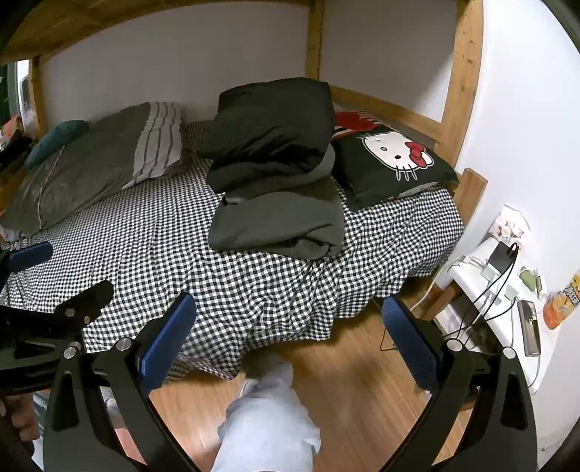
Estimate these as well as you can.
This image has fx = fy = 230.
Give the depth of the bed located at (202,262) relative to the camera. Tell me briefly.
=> Around 19.2 in.
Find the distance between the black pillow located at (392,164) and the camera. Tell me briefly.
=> Depth: 24.9 in.
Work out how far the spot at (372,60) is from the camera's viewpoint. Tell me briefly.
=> Maybe 32.2 in.
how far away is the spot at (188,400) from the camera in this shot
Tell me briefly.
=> It's 24.9 in away.
